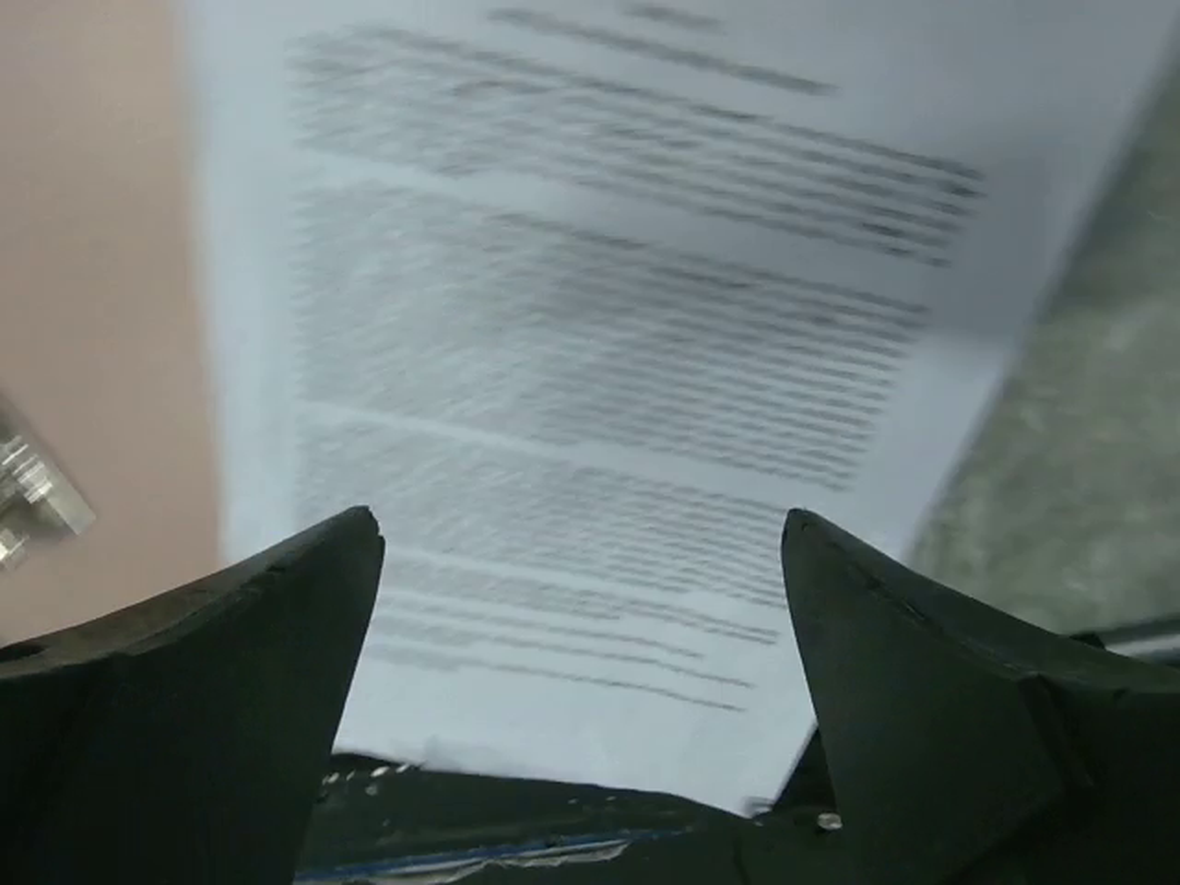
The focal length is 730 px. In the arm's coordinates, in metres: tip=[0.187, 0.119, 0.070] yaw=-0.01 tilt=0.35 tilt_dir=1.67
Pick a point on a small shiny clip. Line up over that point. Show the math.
Small shiny clip: pixel (43, 507)
Spot straight below the gripper: (597, 393)
Gap right in the picture ≈ -0.179 m
Gap up in the picture ≈ -0.042 m
Picture right, in the arm's axes = (cos(yaw), sin(yaw)) = (cos(-0.01), sin(-0.01)) = (1.000, -0.010)
Picture up, in the arm's axes = (-sin(yaw), cos(yaw)) = (0.010, 1.000)
Move = gap right * picture right + gap up * picture up = -0.179 * (1.000, -0.010) + (-0.042) * (0.010, 1.000) = (-0.179, -0.040) m
New position = tip + move = (0.187, 0.119) + (-0.179, -0.040) = (0.008, 0.079) m
Distance to move = sqrt((-0.179)^2 + (-0.040)^2) = 0.183 m
Lined up before moving (within 0.02 m)? 0.183 >= 0.02, so no
